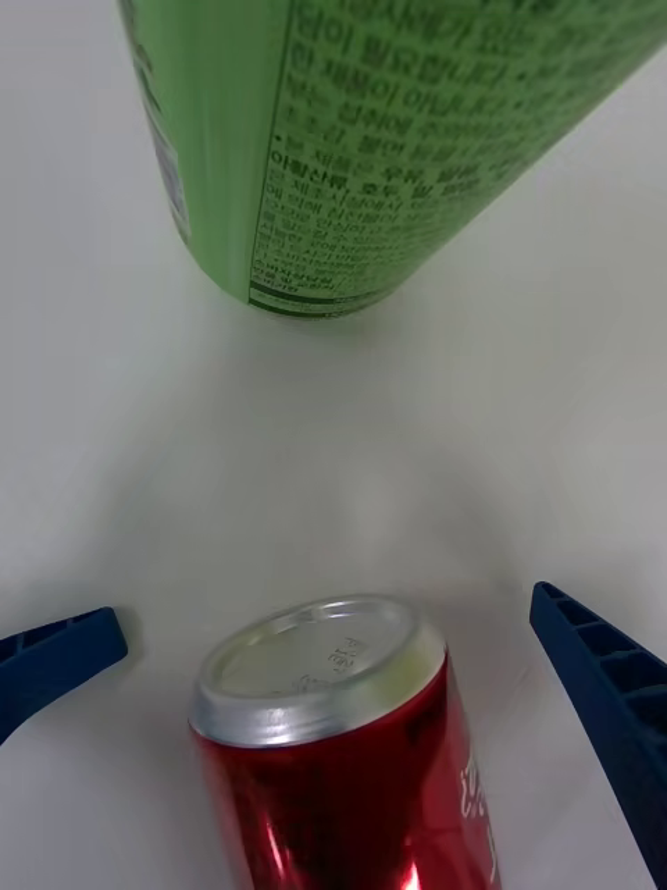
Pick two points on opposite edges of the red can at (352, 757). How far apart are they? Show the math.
Actual span ≈ 4.6 cm
Edge pixels: (217, 791), (467, 730)
Span in the image = √((467 - 217)² + (791 - 730)²) = 257 px
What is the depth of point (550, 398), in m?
0.15
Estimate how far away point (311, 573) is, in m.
0.14
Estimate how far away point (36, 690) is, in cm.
10.5
